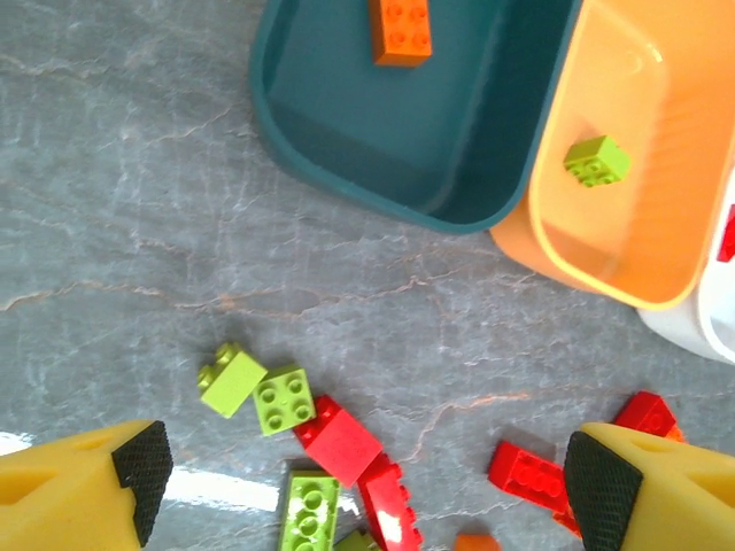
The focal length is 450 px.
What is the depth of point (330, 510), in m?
0.28
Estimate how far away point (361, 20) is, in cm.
28.7
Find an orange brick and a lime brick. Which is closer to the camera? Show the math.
Orange brick: pixel (402, 29), depth ~ 27.6 cm
Lime brick: pixel (225, 383), depth ~ 23.5 cm
Compare the depths: 23.5 < 27.6
Closer: lime brick
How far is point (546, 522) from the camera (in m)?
0.36
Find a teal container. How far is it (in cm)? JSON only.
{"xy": [430, 144], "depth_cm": 30.6}
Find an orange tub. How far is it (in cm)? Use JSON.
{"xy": [647, 80], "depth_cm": 37.9}
